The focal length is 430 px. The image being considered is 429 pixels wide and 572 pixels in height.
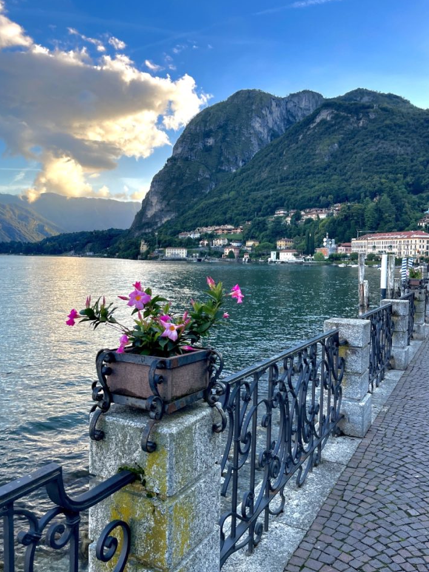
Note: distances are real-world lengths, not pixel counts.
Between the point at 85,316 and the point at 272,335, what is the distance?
23.5 metres

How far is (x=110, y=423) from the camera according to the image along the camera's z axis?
1859 mm

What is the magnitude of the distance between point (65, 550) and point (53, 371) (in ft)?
40.4

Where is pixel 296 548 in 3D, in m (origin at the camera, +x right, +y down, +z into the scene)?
(0.63, 2.02, 3.27)

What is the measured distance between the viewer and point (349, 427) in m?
5.46

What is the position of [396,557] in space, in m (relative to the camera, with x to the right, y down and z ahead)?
(1.35, 2.01, 3.16)

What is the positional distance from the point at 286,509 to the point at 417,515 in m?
1.12

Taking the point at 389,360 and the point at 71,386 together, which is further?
the point at 71,386

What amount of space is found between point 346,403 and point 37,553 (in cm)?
479

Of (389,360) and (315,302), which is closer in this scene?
(389,360)

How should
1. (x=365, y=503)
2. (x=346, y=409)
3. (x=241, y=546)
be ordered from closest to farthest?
(x=241, y=546)
(x=365, y=503)
(x=346, y=409)

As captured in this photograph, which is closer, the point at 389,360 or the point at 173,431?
the point at 173,431

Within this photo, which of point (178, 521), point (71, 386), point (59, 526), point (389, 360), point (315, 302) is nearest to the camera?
point (59, 526)

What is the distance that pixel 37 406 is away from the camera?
13329 mm

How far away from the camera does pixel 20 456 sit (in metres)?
9.83

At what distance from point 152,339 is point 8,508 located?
0.89 meters

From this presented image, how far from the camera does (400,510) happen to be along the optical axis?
12.4 ft

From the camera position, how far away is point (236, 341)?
923 inches

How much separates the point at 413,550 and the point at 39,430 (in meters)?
10.3

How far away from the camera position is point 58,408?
13.2 m

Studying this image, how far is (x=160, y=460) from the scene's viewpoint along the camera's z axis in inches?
69.5

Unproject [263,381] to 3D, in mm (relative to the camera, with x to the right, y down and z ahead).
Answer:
(1710, 3345, 14884)

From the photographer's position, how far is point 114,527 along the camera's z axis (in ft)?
5.95
